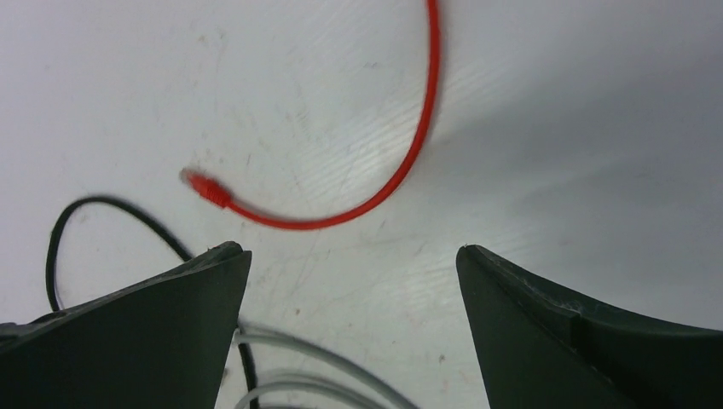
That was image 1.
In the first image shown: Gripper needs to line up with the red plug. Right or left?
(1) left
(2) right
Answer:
1
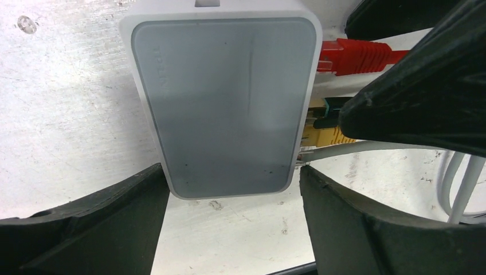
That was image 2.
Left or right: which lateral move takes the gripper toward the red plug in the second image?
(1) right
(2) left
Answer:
1
